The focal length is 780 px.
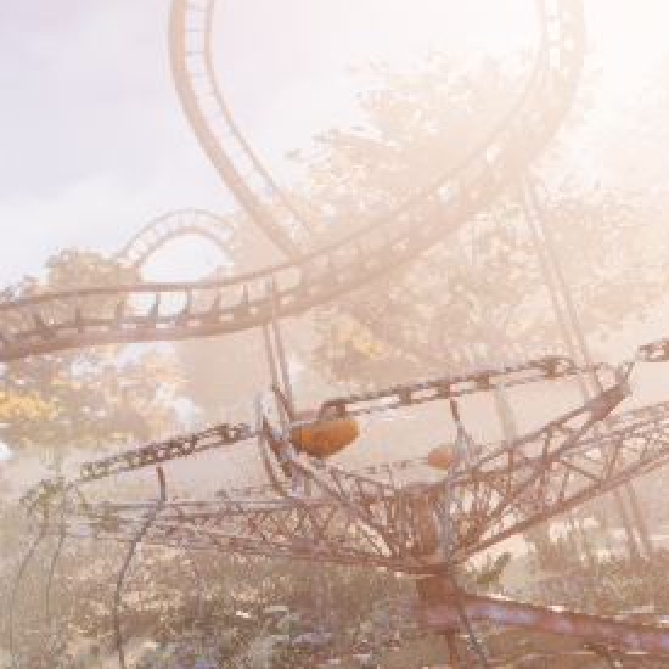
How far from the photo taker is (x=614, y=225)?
2823 centimetres

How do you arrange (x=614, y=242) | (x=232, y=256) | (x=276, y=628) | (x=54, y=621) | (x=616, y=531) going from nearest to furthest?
(x=276, y=628), (x=54, y=621), (x=616, y=531), (x=614, y=242), (x=232, y=256)

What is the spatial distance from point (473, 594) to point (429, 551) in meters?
0.71

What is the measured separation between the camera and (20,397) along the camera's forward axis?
117 feet

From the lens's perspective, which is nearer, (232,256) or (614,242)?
(614,242)

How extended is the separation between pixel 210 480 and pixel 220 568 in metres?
22.9

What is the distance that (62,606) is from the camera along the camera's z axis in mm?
30562

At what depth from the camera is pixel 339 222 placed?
36.2m

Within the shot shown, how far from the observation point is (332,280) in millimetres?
21588

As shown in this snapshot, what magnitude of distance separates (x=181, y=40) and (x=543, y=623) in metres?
21.9

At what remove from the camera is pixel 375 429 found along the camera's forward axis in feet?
254

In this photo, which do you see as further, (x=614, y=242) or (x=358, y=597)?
(x=614, y=242)

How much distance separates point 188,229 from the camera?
56.2m

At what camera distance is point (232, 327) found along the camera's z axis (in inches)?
820

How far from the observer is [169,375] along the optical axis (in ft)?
141

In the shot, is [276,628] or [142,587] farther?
[142,587]

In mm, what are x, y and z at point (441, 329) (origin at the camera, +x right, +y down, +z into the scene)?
(3934, -325, 31440)

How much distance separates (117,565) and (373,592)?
1972cm

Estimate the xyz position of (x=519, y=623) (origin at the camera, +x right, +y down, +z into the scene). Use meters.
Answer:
(2.15, 3.48, 10.27)

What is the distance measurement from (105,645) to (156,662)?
270 cm

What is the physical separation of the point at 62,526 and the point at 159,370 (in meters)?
31.8

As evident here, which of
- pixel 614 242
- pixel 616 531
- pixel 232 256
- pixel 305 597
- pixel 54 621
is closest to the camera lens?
pixel 305 597

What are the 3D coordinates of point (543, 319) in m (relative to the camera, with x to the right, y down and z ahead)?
(9.89, -0.91, 39.98)
